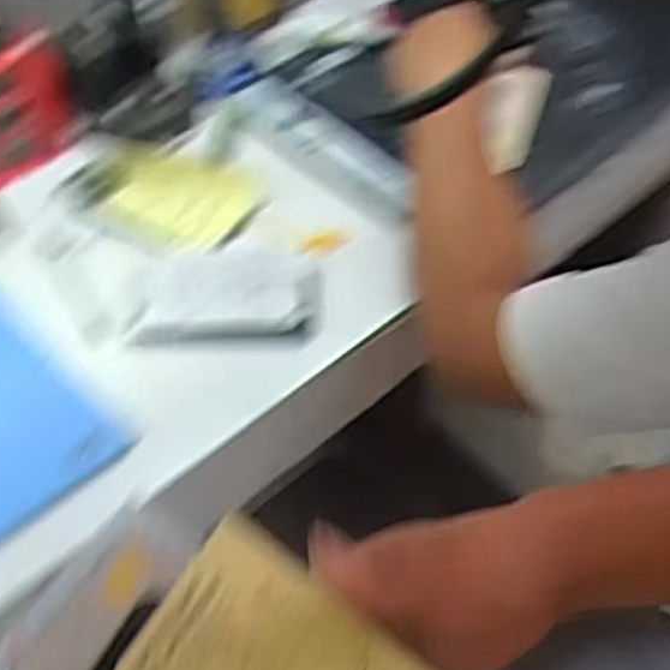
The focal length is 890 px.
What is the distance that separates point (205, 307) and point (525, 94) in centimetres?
41.6

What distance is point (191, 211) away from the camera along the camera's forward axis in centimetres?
82.5

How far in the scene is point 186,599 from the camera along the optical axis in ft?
0.952

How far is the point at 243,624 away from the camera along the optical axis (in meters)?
0.294

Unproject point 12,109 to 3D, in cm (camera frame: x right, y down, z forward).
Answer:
(-30.2, -20.8, 84.1)

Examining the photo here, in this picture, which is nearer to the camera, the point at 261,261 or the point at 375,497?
the point at 261,261

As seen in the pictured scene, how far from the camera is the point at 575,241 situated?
993 mm

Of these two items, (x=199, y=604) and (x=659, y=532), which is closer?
(x=199, y=604)

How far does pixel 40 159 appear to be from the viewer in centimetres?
88.6

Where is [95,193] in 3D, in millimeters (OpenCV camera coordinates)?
(-224, -130, 838)

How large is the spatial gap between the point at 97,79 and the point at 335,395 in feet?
1.261

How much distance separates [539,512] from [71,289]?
0.530 m

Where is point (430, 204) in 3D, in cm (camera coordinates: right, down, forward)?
(8.6, -11.8, 85.4)

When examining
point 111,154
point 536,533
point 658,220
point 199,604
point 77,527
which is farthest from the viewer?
point 658,220

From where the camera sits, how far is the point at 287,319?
76.9 cm

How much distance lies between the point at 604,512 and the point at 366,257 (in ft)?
1.642

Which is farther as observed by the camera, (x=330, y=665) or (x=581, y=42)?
(x=581, y=42)

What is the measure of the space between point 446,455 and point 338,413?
466 millimetres

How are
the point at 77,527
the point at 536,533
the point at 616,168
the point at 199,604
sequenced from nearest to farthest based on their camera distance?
the point at 199,604 < the point at 536,533 < the point at 77,527 < the point at 616,168

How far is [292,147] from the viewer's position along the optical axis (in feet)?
2.952

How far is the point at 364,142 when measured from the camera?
891 millimetres

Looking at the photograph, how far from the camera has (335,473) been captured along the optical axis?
1.208m

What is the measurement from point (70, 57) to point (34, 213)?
144mm
